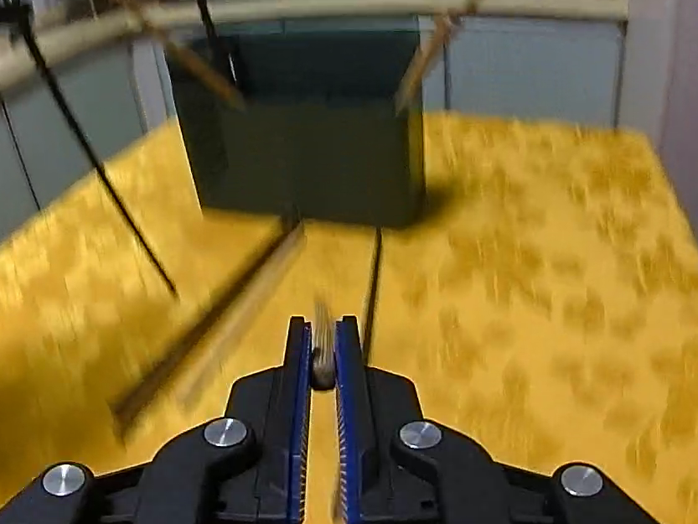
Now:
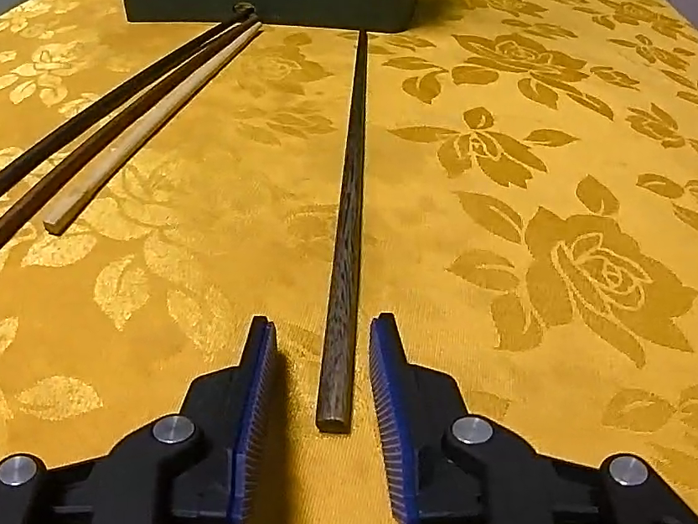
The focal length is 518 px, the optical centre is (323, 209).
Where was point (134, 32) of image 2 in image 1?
[208, 226]
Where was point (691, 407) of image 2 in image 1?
hidden
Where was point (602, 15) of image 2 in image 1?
[578, 185]
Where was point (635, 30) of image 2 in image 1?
[603, 201]
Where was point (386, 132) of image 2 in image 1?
[386, 339]
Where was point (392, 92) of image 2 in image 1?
[393, 300]
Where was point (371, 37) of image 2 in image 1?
[384, 244]
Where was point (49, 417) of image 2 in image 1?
hidden
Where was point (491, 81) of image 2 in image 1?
[465, 286]
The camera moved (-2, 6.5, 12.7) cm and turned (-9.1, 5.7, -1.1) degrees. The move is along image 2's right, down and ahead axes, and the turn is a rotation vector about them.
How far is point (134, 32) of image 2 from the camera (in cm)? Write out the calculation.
Same point in image 1: (208, 226)
Lens distortion: too large to triangulate
Estimated depth ≈ 32.9 cm
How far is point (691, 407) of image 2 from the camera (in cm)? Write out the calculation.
Same point in image 1: hidden, so can't triangulate
Estimated depth ≈ 10.7 cm
